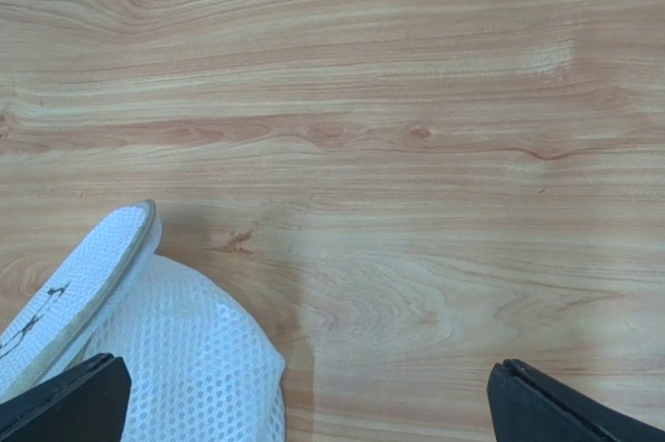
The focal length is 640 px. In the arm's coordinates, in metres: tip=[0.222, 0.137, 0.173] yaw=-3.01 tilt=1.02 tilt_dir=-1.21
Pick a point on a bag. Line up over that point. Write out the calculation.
Bag: pixel (195, 421)
Spot straight below the gripper: (432, 365)
Error right in the picture ~ -0.091 m
Error up in the picture ~ -0.022 m
Picture right, in the arm's axes = (cos(yaw), sin(yaw)) = (cos(-3.01), sin(-3.01)) = (-0.991, -0.131)
Picture up, in the arm's axes = (-sin(yaw), cos(yaw)) = (0.131, -0.991)
Move = error right * picture right + error up * picture up = -0.091 * (-0.991, -0.131) + (-0.022) * (0.131, -0.991) = (0.087, 0.034) m
Goal = tip + move = (0.222, 0.137) + (0.087, 0.034) = (0.309, 0.171) m
Length of the move = sqrt(0.087**2 + 0.034**2) = 0.093 m
Lined up already (within 0.02 m)? 0.093 >= 0.02, so no
